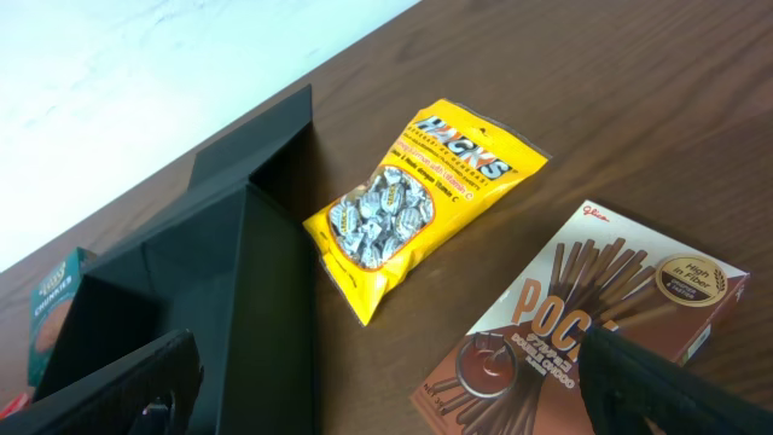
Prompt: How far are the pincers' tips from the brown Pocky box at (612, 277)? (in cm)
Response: 14.6 cm

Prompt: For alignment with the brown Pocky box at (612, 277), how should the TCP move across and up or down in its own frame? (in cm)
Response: 11.1 cm to the right and 3.5 cm down

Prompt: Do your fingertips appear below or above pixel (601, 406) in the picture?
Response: above

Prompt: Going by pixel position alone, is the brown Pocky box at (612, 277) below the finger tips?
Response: no

